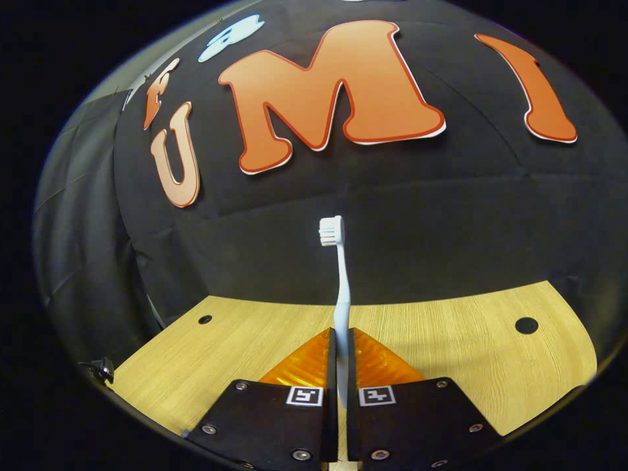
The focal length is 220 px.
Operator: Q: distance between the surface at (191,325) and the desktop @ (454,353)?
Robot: ~67.0 centimeters
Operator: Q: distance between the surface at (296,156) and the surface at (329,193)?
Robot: ~9.0 centimeters
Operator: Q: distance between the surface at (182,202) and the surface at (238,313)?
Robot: ~38.0 centimeters
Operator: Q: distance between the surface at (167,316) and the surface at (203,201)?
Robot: ~51.4 centimeters
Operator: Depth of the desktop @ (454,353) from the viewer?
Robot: 22.3 centimeters from the camera.
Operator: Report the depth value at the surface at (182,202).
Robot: I'd estimate 48.8 centimeters.
